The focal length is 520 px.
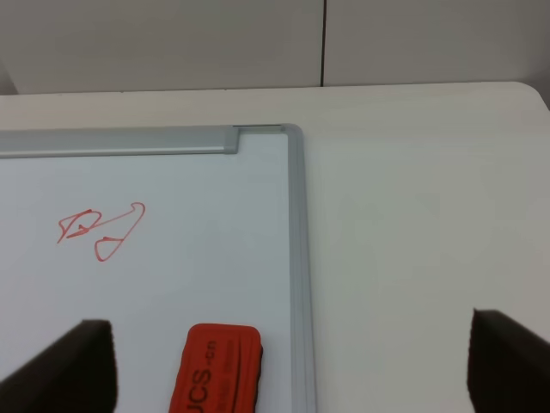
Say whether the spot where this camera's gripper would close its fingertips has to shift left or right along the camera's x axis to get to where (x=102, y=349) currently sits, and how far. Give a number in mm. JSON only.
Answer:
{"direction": "left", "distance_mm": 39}

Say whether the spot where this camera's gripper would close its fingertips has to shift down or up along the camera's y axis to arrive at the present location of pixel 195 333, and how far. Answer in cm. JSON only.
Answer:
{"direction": "down", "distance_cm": 6.6}

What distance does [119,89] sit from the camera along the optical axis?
70.5 centimetres

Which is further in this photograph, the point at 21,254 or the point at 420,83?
the point at 420,83

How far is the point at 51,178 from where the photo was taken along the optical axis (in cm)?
55.8

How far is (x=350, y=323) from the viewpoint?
425 millimetres

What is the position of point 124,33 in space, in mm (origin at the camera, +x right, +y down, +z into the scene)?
(-188, -214, 650)

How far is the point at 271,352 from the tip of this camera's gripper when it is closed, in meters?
0.30

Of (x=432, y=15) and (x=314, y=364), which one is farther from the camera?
(x=432, y=15)

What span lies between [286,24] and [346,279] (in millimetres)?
342

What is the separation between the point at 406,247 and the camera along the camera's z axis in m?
0.48

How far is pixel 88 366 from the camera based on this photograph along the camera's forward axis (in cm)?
10.4

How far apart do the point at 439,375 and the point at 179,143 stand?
366 millimetres

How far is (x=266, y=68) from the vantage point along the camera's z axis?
0.68 meters

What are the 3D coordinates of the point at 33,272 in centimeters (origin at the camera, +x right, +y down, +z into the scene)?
(-21.8, 5.8, 47.3)

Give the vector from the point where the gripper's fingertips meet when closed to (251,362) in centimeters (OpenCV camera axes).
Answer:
(-2.1, 8.2, 25.9)

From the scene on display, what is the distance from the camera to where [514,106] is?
62.5 cm

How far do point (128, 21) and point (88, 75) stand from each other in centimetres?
10.1

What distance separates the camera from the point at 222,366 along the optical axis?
377 mm

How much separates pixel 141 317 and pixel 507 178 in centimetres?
38.1

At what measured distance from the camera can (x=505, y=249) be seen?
47.2cm

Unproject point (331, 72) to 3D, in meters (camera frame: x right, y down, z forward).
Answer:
(0.071, -0.176, 0.686)

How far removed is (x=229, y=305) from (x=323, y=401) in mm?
110

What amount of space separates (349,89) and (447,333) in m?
0.36

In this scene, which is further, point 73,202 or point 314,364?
point 73,202
